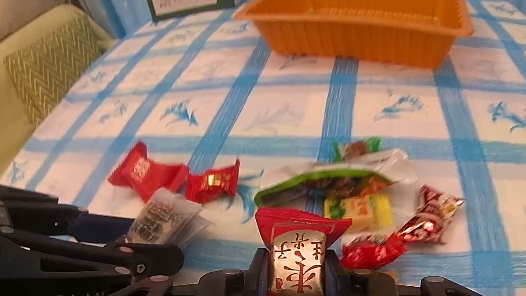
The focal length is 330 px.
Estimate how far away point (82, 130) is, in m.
0.366
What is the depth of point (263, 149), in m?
0.288
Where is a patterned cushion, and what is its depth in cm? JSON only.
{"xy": [43, 72], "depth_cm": 89.8}
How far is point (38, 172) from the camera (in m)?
0.323
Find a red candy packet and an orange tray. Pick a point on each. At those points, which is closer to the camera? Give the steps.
Red candy packet: pixel (207, 186), depth ≈ 24.6 cm
Orange tray: pixel (321, 0), depth ≈ 47.8 cm
Depths: 24.6 < 47.8
Closer: red candy packet
